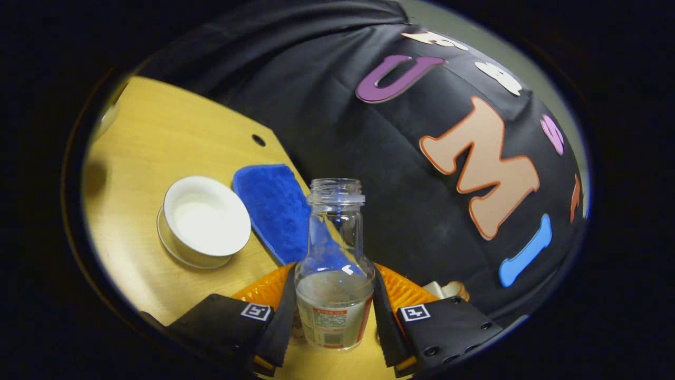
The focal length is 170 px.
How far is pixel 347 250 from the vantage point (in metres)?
0.111

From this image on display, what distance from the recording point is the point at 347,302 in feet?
0.311

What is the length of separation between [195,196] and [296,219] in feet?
0.716

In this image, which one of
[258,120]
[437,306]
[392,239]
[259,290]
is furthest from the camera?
[258,120]

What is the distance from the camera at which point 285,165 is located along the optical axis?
0.435 meters

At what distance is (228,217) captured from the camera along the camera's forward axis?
161mm

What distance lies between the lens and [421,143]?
400 mm

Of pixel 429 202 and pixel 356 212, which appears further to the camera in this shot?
pixel 429 202

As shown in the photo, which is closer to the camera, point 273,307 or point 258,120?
point 273,307

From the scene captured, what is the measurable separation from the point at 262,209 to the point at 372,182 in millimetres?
299

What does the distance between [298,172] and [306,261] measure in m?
0.484

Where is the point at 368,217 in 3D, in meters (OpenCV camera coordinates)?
(0.085, 0.076, 0.465)

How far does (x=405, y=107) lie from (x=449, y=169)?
0.246 m

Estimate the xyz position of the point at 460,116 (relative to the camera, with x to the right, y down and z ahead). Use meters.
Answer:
(0.354, -0.257, 0.347)

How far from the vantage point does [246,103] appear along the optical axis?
19.56 inches

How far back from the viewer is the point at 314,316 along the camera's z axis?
95 millimetres

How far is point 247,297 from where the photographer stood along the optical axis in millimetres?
77
